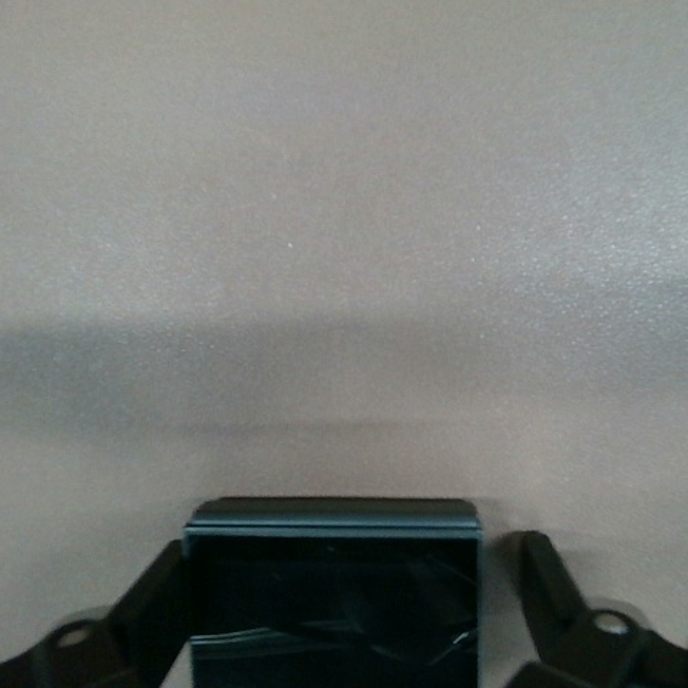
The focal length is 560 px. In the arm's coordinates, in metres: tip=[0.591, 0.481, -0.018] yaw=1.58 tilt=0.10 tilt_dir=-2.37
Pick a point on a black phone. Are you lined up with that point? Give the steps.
Black phone: at (336, 604)
Where the gripper would land: (362, 548)
Error right in the image ≈ -0.002 m
Error up in the image ≈ 0.001 m
Image right, in the arm's axes = (cos(yaw), sin(yaw)) = (cos(1.58), sin(1.58)) = (-0.009, 1.000)
Image up, in the arm's axes = (-sin(yaw), cos(yaw)) = (-1.000, -0.009)
Move = error right × image right + error up × image up = -0.002 × (-0.009, 1.000) + 0.001 × (-1.000, -0.009) = (-0.001, -0.002) m
Goal = tip + move = (0.591, 0.481) + (-0.001, -0.002) = (0.590, 0.479) m
Distance to move = √((-0.001)² + (-0.002)²) = 0.002 m
Lined up (within 0.02 m)? 0.002 < 0.02, so yes
